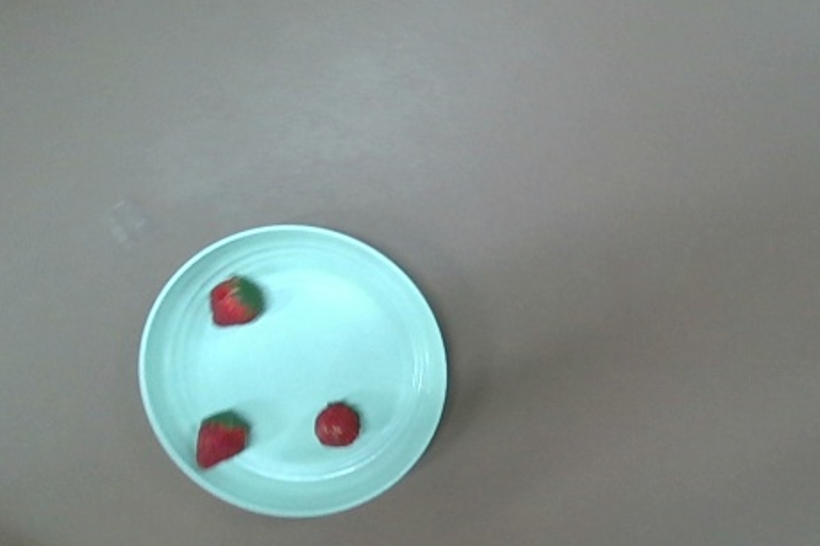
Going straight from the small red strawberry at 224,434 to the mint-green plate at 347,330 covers 4.2 in.
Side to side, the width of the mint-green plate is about 7.8 in.
